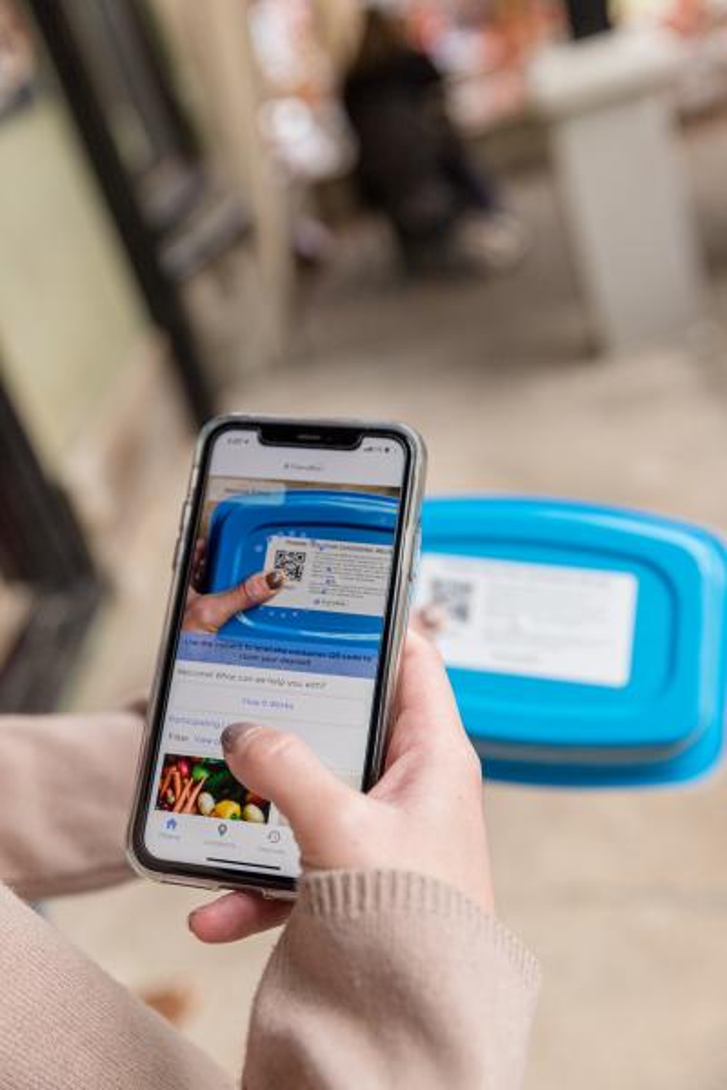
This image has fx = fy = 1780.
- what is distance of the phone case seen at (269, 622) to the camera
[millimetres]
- approximately 582 millimetres
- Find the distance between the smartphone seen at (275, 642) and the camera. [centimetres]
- approximately 58.1 centimetres
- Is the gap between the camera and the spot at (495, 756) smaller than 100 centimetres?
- yes
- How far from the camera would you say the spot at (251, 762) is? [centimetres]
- approximately 48.8 centimetres
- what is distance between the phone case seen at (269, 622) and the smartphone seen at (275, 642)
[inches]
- approximately 0.3 inches
